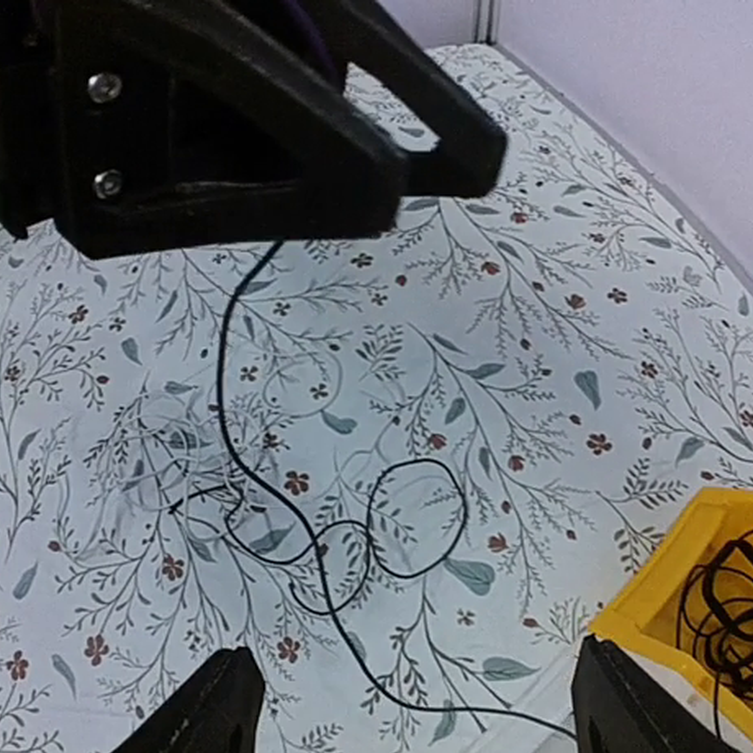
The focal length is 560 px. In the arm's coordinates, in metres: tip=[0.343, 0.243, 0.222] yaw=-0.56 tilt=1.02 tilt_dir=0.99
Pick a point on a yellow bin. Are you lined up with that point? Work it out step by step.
Yellow bin: at (639, 621)
Spot straight below the gripper: (403, 700)
Offset right in the picture ≈ 0.122 m
Offset up in the picture ≈ 0.031 m
Picture right, in the arm's axes = (cos(yaw), sin(yaw)) = (cos(-0.56), sin(-0.56)) = (0.847, -0.531)
Picture up, in the arm's axes = (-sin(yaw), cos(yaw)) = (0.531, 0.847)
Move = offset right × picture right + offset up × picture up = 0.122 × (0.847, -0.531) + 0.031 × (0.531, 0.847) = (0.120, -0.039) m
Goal = tip + move = (0.343, 0.243) + (0.120, -0.039) = (0.463, 0.204) m
Distance to move = √(0.120² + (-0.039)²) = 0.126 m
Lined up (within 0.02 m)? 0.126 ≥ 0.02, so no
